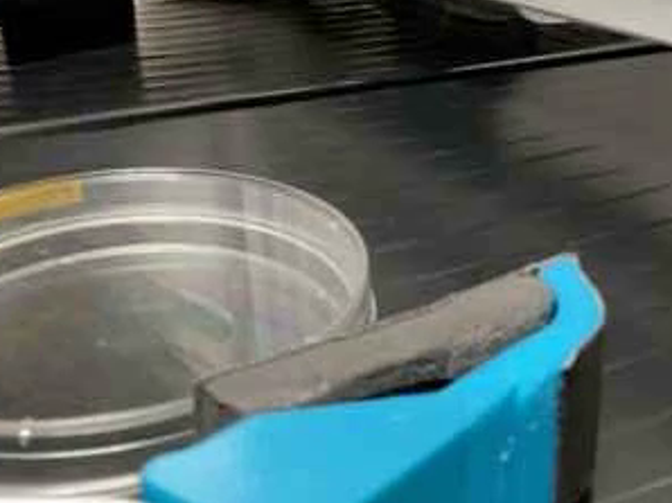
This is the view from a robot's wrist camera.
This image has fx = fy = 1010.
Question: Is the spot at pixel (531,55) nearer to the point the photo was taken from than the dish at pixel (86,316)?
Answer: no

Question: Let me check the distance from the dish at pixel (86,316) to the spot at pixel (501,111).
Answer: ~176 mm

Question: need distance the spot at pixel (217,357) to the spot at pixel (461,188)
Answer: ~108 mm

